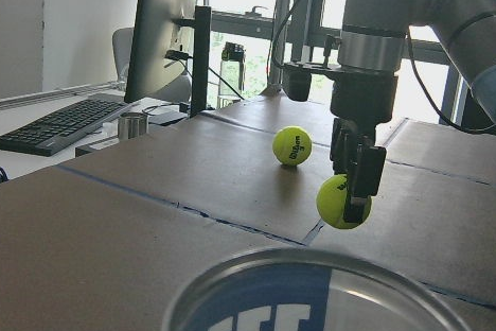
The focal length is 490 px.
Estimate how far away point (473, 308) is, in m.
0.496
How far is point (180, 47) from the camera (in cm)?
133.0
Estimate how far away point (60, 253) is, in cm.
51.3
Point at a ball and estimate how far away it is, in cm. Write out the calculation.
Location: (291, 145)
Opposite edges: (272, 145), (311, 145)
Size in the image = 311 - 272 = 39 px
Real size ≈ 6.4 cm
Depth = focal length × real size / size in the image = 490 × 6.4 / 39 = 80.4 cm
